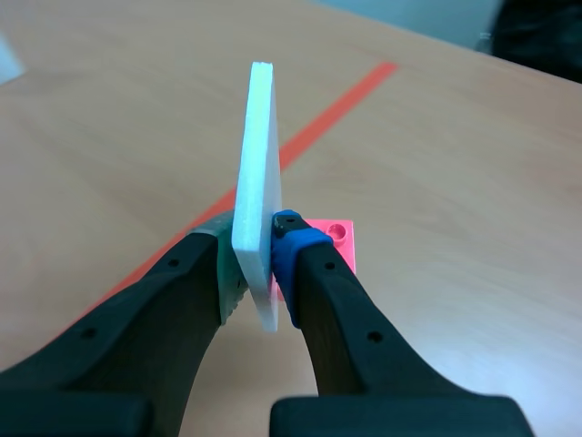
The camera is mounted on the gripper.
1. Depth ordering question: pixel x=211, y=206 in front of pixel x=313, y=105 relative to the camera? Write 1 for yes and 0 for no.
1
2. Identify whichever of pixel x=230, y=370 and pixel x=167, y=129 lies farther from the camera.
pixel x=167, y=129
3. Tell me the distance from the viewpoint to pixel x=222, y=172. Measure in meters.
0.319
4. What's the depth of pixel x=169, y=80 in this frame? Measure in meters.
0.413
